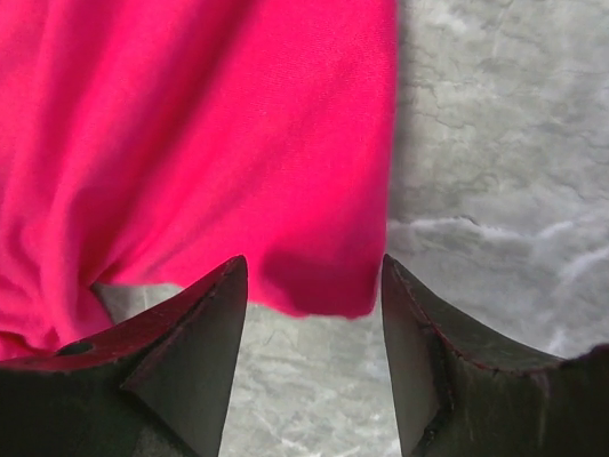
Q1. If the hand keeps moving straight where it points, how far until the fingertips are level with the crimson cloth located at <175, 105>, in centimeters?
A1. 4.2

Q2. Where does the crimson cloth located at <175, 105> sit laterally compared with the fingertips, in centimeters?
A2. 4.6 to the left

